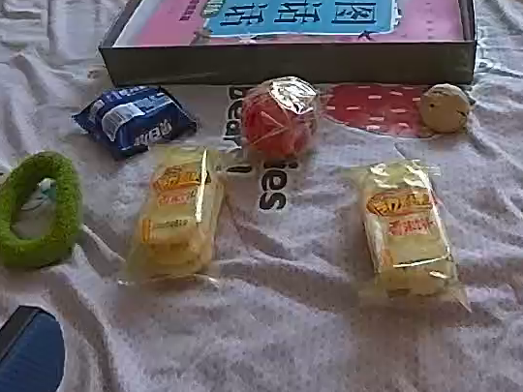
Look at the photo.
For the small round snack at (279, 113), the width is 47 mm.
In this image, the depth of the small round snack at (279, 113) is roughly 357 mm.
